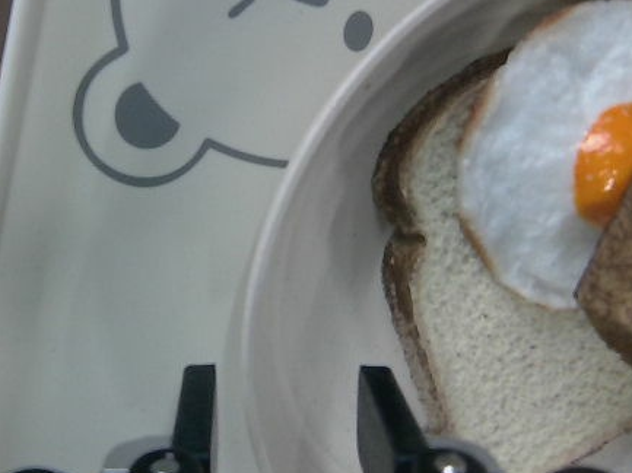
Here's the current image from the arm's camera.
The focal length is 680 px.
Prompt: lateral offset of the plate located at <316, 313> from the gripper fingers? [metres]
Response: right by 0.010 metres

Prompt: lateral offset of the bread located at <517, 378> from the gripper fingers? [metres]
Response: right by 0.078 metres

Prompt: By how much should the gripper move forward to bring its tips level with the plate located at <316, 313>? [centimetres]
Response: 3.0 centimetres

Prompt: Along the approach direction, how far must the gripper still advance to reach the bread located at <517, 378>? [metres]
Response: 0.055 metres

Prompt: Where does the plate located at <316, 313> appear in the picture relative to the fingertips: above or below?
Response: above

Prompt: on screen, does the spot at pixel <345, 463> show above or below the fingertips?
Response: below

